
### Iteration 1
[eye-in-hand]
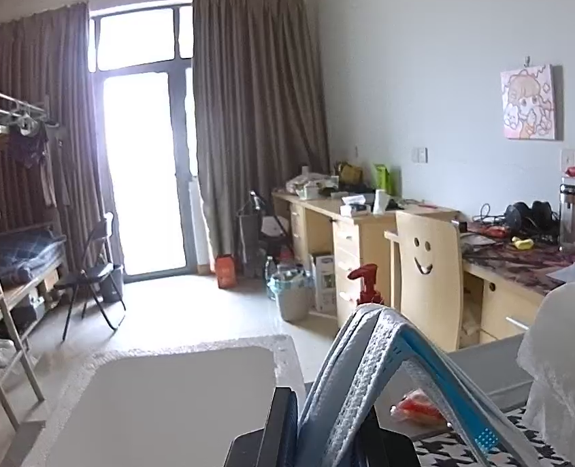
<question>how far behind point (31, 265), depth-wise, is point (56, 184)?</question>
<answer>Around 1.8 feet deeper.</answer>
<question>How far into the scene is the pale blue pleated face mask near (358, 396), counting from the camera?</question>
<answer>It's 0.3 feet away.</answer>

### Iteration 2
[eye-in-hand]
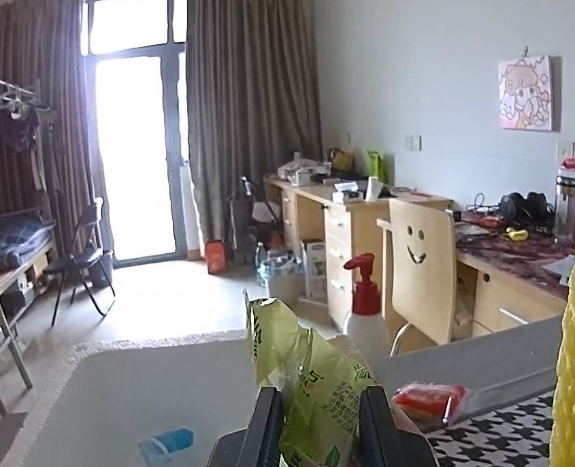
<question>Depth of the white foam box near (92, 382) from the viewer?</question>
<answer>Estimated at 0.9 feet.</answer>
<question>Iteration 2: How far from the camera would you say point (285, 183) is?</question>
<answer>The depth is 9.8 feet.</answer>
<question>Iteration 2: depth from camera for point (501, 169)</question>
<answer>Roughly 5.3 feet.</answer>
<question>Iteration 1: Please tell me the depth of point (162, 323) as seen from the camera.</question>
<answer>It's roughly 9.1 feet from the lens.</answer>
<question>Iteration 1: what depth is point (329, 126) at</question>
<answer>12.3 feet, roughly.</answer>
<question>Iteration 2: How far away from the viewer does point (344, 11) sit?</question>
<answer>Depth: 9.7 feet.</answer>
